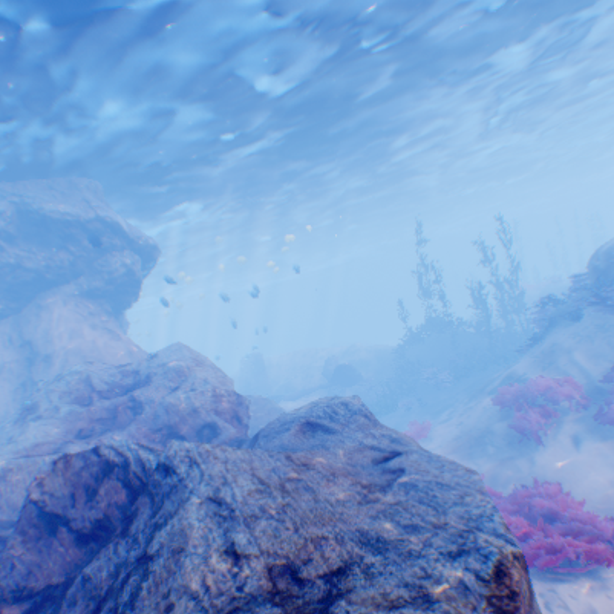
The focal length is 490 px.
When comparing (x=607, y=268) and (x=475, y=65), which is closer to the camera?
(x=607, y=268)

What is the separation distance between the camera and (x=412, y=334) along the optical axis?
99.9 ft

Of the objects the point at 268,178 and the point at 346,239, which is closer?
the point at 268,178

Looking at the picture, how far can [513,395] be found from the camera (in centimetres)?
1459

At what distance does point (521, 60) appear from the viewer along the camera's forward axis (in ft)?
69.2

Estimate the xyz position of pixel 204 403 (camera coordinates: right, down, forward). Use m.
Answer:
(-2.40, 2.35, 11.54)

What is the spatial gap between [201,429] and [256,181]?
18306 mm

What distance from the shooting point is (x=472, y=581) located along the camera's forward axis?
319cm

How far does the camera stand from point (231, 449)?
574cm

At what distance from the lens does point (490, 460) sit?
520 inches

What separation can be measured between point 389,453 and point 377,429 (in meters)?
1.05

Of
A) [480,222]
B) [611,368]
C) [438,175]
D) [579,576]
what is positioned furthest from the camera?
[480,222]

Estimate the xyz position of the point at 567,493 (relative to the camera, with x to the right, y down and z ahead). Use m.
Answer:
(5.57, 3.99, 9.67)

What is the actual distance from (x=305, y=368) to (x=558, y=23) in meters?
24.1

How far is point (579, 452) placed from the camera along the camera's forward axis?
1192 cm

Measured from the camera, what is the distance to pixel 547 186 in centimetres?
5975

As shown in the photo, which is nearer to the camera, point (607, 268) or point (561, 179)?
point (607, 268)

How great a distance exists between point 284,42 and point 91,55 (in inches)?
203

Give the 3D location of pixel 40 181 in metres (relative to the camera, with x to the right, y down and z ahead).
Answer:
(-9.77, -4.43, 19.67)

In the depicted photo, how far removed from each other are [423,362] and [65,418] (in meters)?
21.0

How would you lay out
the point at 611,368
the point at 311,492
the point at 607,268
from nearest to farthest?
the point at 311,492
the point at 611,368
the point at 607,268

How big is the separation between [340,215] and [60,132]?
27431mm

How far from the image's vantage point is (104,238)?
1947cm
